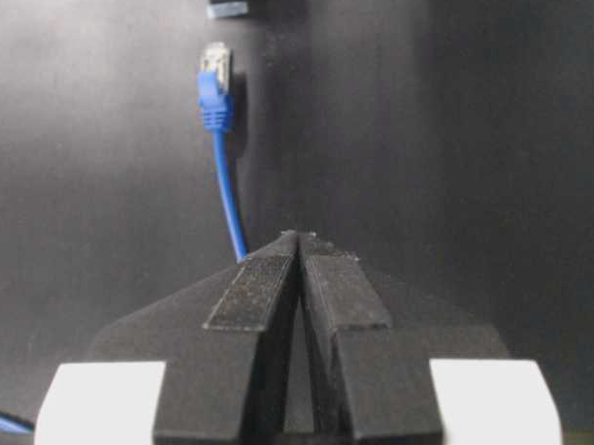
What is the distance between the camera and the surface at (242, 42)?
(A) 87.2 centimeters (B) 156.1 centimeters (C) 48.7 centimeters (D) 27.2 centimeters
D

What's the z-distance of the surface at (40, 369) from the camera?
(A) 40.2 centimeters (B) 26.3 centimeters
B

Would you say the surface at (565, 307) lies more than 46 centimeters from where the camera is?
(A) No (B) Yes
A

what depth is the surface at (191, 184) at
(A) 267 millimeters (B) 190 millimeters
A

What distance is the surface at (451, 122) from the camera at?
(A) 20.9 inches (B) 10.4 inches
B

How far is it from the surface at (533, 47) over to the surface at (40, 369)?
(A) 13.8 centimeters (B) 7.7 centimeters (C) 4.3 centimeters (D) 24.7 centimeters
D

